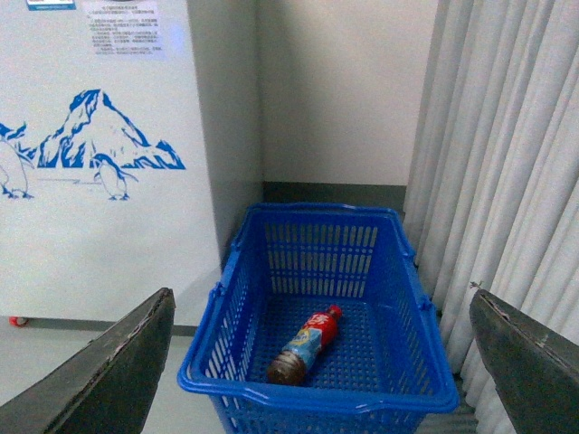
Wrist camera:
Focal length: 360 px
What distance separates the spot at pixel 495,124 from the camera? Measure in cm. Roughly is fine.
It's about 52 cm away.
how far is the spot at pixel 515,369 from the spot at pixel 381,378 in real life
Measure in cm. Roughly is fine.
Estimated: 67 cm.
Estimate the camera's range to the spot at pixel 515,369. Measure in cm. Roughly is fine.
Depth: 8 cm.
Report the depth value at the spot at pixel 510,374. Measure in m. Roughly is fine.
0.08 m.
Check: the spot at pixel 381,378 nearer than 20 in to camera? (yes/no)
no
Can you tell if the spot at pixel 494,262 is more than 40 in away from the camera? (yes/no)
no
